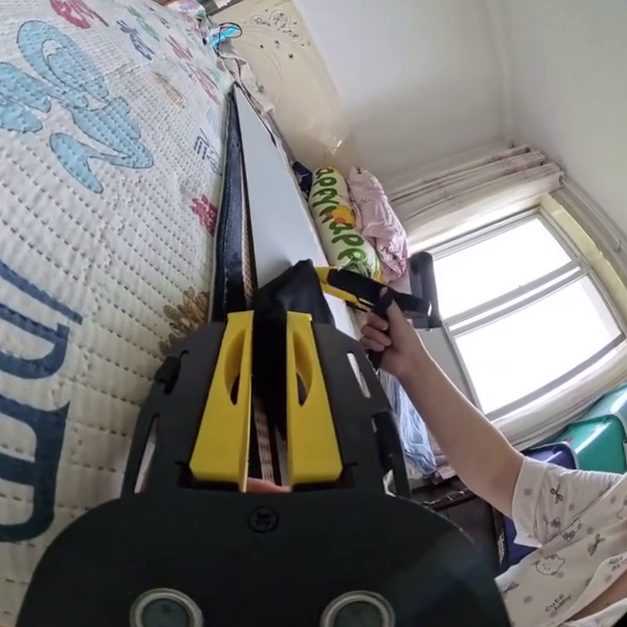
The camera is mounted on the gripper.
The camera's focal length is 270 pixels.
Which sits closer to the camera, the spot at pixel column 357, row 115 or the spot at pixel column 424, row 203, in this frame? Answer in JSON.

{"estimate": "spot at pixel column 357, row 115"}

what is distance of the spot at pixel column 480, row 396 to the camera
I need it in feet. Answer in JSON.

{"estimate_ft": 7.7}

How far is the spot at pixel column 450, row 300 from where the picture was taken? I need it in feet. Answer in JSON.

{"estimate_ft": 9.8}

